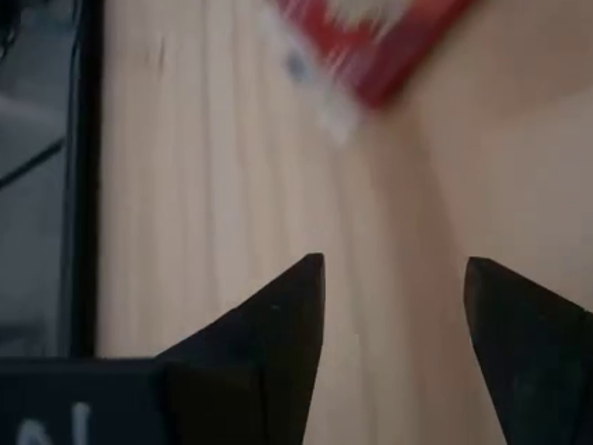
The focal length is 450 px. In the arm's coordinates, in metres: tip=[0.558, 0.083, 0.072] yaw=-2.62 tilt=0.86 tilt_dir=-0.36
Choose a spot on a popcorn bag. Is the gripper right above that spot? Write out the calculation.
Popcorn bag: pixel (366, 2)
Going straight down, the gripper lands at: (504, 293)
Error right in the image ≈ -0.039 m
Error up in the image ≈ 0.126 m
Image right, in the arm's axes = (cos(yaw), sin(yaw)) = (cos(-2.62), sin(-2.62)) = (-0.867, -0.498)
Image up, in the arm's axes = (-sin(yaw), cos(yaw)) = (0.498, -0.867)
Move = error right * image right + error up * image up = -0.039 * (-0.867, -0.498) + 0.126 * (0.498, -0.867) = (0.097, -0.090) m
Target = tip + move = (0.558, 0.083) + (0.097, -0.090) = (0.655, -0.007) m
Length of the move = sqrt(0.097^2 + (-0.090)^2) = 0.132 m
Lined up (within 0.02 m)? 0.132 >= 0.02, so no
